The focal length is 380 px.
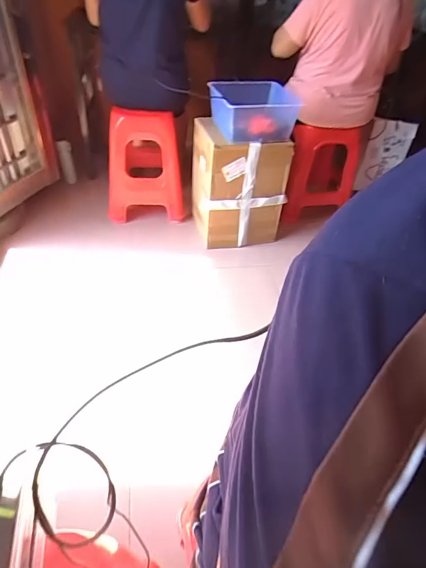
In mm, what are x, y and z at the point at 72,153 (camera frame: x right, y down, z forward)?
(-712, -660, 1907)

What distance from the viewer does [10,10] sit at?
1.486m

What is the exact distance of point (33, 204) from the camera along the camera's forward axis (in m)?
1.849

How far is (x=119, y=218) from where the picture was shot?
1.839 m

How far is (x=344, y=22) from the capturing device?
134.9 centimetres

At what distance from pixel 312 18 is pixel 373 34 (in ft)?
0.773

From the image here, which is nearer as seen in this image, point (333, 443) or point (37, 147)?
point (333, 443)

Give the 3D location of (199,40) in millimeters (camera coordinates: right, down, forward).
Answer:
(-56, -1022, 1582)

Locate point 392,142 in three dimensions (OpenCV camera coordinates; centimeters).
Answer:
(89.3, -70.6, 187.4)

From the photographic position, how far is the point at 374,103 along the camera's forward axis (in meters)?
1.636

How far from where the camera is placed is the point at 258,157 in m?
1.493

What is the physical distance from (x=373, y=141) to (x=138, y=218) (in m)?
1.204

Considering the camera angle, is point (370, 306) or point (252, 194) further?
point (252, 194)

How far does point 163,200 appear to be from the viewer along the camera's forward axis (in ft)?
5.955

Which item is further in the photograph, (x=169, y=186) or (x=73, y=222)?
(x=73, y=222)

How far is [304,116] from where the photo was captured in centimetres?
156.7

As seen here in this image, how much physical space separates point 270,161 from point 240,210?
0.242m

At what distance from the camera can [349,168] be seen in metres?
1.893

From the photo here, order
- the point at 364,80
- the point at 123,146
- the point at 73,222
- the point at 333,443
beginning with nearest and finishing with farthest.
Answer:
the point at 333,443 < the point at 364,80 < the point at 123,146 < the point at 73,222

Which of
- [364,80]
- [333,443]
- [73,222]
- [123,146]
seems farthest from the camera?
[73,222]

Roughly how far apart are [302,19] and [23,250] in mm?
1467

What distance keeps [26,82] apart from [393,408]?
182.1cm

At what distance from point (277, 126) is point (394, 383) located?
1.534 m
